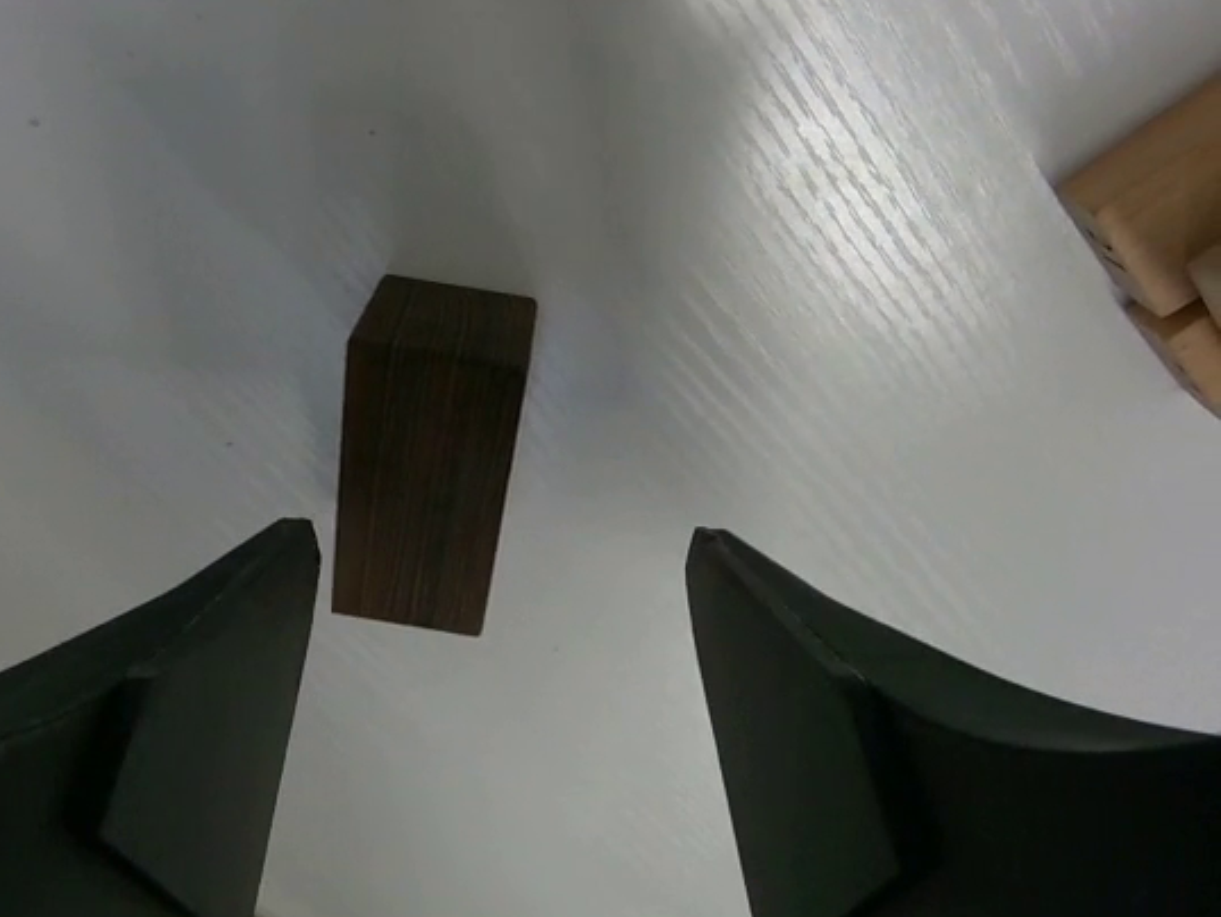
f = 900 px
> If the image were spun half a turn in its own plane, would the dark brown wood block seen at (x=436, y=350) lie to the left or right of the tan block seen at (x=1142, y=200)?
right
> If the dark brown wood block seen at (x=436, y=350) is to end up where the tan block seen at (x=1142, y=200) is now, must it go left or right in the camera view?
right
